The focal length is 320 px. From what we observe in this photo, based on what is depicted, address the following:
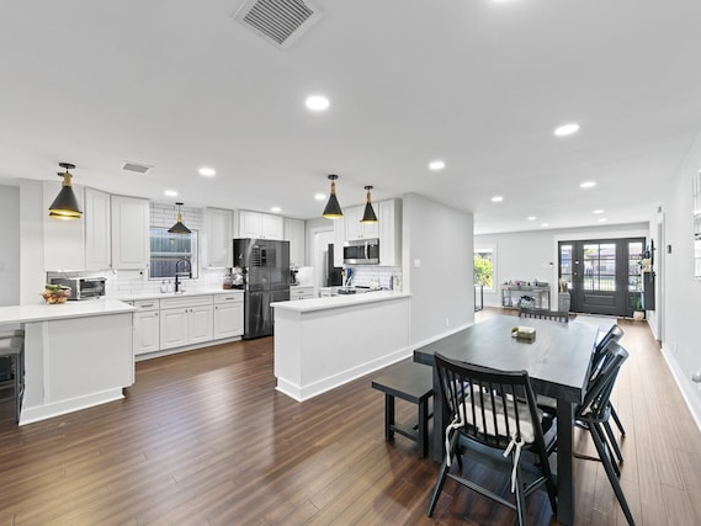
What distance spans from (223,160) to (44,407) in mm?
2731

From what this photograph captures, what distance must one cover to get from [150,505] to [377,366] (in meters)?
2.71

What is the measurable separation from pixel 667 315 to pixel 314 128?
553 cm

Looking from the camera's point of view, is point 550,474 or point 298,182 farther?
point 298,182

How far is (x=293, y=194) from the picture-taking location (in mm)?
4580

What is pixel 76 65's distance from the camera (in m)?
1.61

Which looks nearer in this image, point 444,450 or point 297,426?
point 444,450

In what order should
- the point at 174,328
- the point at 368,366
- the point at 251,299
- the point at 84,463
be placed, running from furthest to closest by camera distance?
1. the point at 251,299
2. the point at 174,328
3. the point at 368,366
4. the point at 84,463

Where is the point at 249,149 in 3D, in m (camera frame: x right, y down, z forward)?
(-0.92, -1.02, 2.85)

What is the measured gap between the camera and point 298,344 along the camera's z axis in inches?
125

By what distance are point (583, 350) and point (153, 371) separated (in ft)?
14.9

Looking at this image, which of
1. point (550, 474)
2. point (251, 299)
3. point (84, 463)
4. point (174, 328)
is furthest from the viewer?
point (251, 299)

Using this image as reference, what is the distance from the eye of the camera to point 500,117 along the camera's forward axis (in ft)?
7.47

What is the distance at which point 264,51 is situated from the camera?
153 centimetres

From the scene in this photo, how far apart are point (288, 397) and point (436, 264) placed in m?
3.25

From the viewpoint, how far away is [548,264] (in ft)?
29.1

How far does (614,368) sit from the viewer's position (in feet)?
5.64

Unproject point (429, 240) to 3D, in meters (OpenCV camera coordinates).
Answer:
(1.25, -0.35, 5.13)

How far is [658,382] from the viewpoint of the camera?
145 inches

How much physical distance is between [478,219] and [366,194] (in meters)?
3.62

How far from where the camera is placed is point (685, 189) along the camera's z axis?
3216 mm

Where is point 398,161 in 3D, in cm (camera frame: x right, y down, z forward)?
(48, -102, 323)

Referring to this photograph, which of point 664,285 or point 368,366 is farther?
point 664,285
